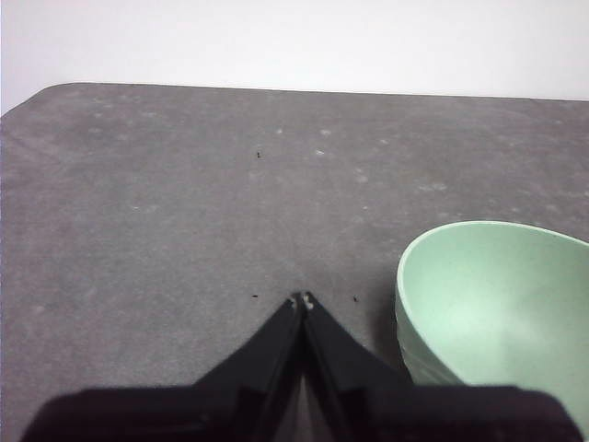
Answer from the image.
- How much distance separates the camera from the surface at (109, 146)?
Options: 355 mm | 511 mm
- 511 mm
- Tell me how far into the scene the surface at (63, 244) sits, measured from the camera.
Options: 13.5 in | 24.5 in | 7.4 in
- 13.5 in
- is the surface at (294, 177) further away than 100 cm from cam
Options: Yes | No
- No
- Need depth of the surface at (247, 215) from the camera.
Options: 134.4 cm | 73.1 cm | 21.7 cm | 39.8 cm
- 39.8 cm
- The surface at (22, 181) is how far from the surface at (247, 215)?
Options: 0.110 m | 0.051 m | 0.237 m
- 0.237 m
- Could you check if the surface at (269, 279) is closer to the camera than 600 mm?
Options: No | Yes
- Yes
